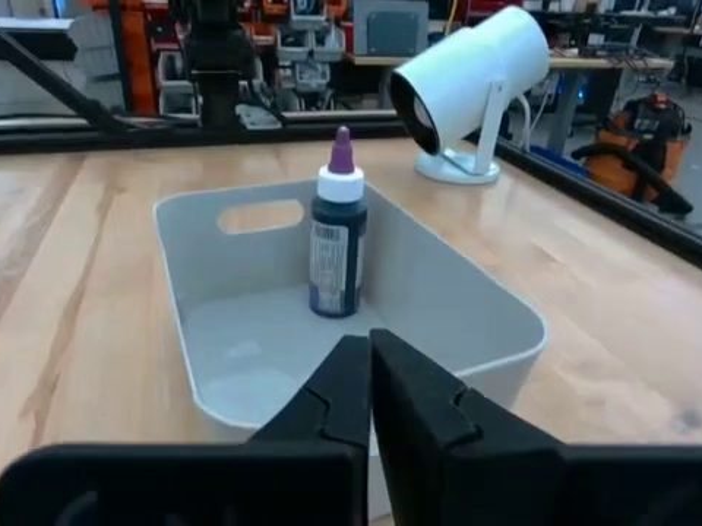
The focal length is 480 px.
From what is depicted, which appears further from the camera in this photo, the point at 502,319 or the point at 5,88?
the point at 5,88

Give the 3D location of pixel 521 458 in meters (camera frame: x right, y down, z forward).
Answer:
(0.015, 0.017, 0.043)

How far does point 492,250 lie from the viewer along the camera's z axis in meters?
0.424

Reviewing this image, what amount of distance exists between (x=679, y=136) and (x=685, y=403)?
2777mm

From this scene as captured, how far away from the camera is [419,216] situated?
47.4 centimetres

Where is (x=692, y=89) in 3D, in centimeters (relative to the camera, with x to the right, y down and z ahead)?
(338.3, -172.2, 492.5)

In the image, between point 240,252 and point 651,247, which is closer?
point 240,252

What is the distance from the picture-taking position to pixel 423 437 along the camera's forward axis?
0.068 meters

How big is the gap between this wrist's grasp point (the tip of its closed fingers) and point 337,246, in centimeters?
18.0

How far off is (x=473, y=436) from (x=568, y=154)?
3.561m

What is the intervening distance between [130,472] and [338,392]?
4.1 centimetres

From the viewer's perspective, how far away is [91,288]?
33.3 centimetres

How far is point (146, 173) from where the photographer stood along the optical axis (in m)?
0.539

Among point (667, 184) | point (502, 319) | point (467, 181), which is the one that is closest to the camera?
point (502, 319)

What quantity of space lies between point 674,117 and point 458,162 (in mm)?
2477

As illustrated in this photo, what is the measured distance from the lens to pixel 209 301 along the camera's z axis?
12.66 inches

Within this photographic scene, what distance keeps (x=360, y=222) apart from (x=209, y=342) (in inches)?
4.63

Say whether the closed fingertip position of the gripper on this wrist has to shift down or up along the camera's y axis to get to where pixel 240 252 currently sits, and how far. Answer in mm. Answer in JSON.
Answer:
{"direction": "up", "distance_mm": 26}

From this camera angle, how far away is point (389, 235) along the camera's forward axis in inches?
11.66

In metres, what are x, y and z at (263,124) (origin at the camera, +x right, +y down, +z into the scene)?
(-0.124, -0.195, 0.669)

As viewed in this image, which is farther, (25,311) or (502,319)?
(25,311)

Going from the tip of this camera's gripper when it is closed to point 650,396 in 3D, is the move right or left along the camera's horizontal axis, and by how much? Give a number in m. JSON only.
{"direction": "right", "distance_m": 0.165}

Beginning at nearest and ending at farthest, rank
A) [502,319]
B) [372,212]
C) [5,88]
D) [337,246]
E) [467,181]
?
1. [502,319]
2. [337,246]
3. [372,212]
4. [467,181]
5. [5,88]

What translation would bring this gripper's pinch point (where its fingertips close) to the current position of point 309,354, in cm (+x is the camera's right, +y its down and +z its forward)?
(-2.9, 3.6, 17.5)

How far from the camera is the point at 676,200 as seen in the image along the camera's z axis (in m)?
2.579

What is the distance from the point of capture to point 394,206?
287mm

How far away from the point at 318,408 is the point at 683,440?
0.863ft
